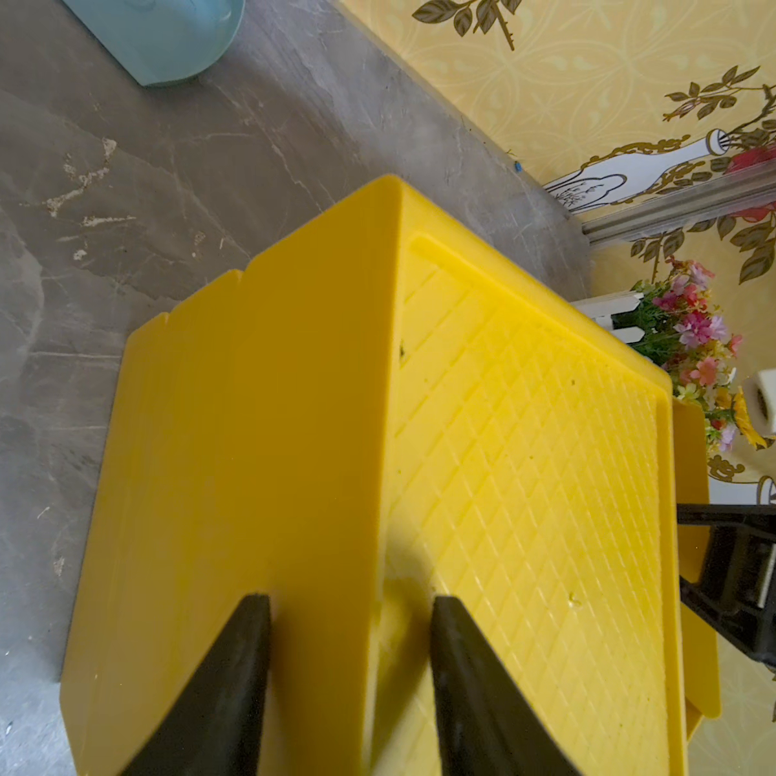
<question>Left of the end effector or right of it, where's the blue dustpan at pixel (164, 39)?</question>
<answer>left</answer>
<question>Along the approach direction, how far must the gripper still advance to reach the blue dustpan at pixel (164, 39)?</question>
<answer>about 28.2 centimeters</answer>
